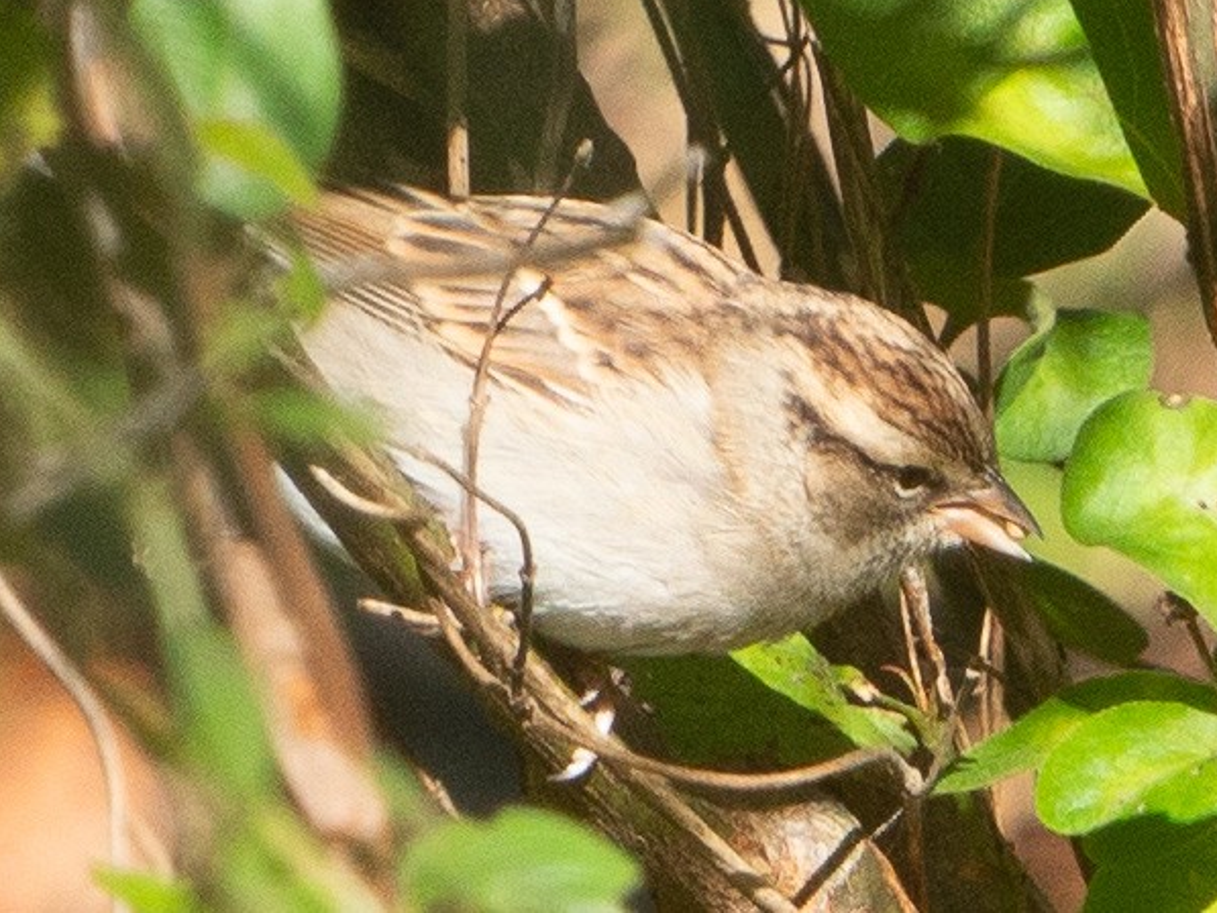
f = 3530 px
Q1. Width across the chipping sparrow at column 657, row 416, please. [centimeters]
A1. 5.2

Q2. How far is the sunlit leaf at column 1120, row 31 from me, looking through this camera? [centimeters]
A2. 39.7

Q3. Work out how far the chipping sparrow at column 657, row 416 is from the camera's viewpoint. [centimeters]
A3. 44.9

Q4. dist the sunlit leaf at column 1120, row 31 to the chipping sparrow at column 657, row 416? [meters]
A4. 0.085

